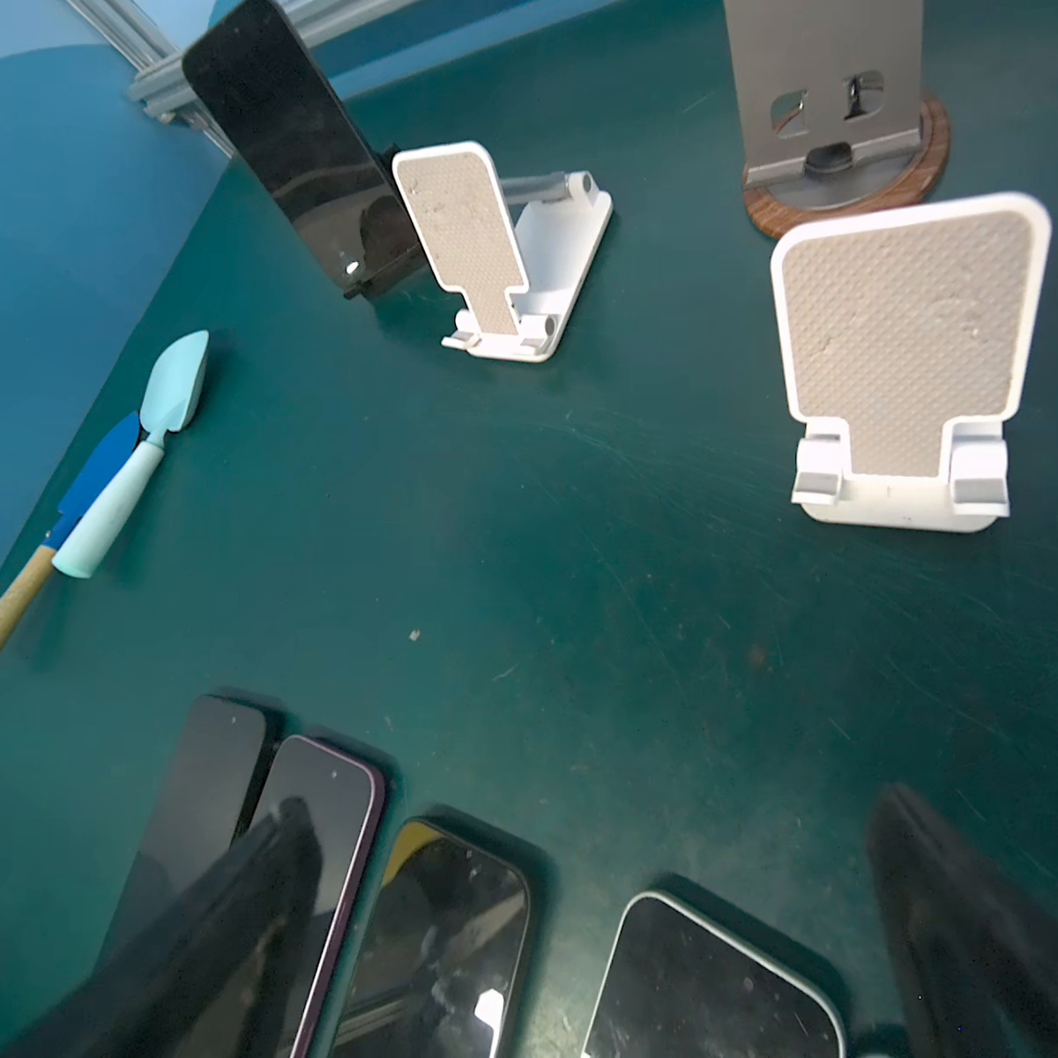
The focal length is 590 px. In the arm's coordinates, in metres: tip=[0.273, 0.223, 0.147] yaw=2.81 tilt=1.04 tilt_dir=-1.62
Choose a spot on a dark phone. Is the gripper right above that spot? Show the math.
Dark phone: at (432, 989)
Where the gripper would land: (745, 829)
Gap right in the picture ≈ -0.120 m
Gap up in the picture ≈ -0.048 m
Picture right, in the arm's axes = (cos(yaw), sin(yaw)) = (cos(2.81), sin(2.81)) = (-0.946, 0.326)
Picture up, in the arm's axes = (-sin(yaw), cos(yaw)) = (-0.326, -0.946)
Move = gap right * picture right + gap up * picture up = -0.120 * (-0.946, 0.326) + (-0.048) * (-0.326, -0.946) = (0.129, 0.006) m
Goal = tip + move = (0.273, 0.223) + (0.129, 0.006) = (0.402, 0.229) m
Distance to move = sqrt(0.129^2 + 0.006^2) = 0.129 m
Lined up (within 0.02 m)? 0.129 >= 0.02, so no
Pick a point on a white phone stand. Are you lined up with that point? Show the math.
White phone stand: at (515, 270)
Where the gripper would land: (745, 829)
Gap right in the picture ≈ -0.073 m
Gap up in the picture ≈ 0.234 m
Picture right, in the arm's axes = (cos(yaw), sin(yaw)) = (cos(2.81), sin(2.81)) = (-0.946, 0.326)
Picture up, in the arm's axes = (-sin(yaw), cos(yaw)) = (-0.326, -0.946)
Move = gap right * picture right + gap up * picture up = -0.073 * (-0.946, 0.326) + 0.234 * (-0.326, -0.946) = (-0.007, -0.245) m
Goal = tip + move = (0.273, 0.223) + (-0.007, -0.245) = (0.266, -0.022) m
Distance to move = sqrt((-0.007)^2 + (-0.245)^2) = 0.245 m
Lined up (within 0.02 m)? 0.245 >= 0.02, so no
